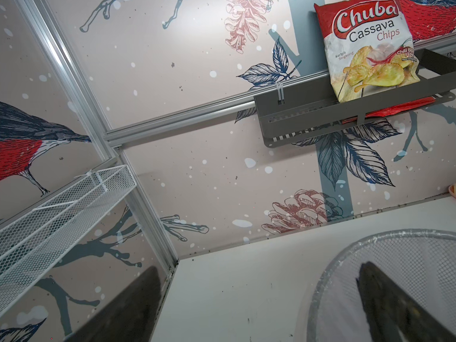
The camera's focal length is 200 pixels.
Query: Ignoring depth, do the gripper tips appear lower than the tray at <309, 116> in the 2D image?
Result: Yes.
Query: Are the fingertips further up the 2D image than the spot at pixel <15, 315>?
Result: Yes.
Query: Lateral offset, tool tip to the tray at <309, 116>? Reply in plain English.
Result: Approximately 4.0 inches to the right.
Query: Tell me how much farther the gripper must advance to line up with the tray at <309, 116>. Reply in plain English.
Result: I'd say 12.4 inches.
